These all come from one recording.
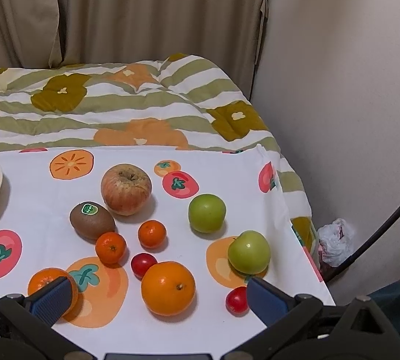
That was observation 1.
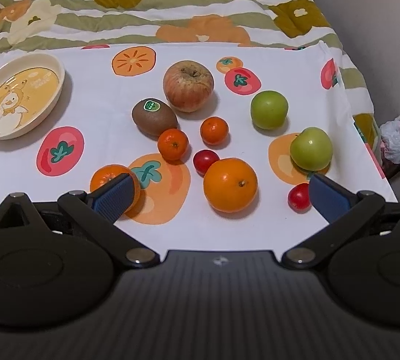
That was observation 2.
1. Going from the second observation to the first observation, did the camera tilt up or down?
Up
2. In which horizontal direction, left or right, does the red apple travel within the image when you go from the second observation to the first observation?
Left
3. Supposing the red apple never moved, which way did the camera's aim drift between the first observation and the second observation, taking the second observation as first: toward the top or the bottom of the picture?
The top
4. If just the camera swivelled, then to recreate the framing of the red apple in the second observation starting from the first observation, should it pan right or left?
Left
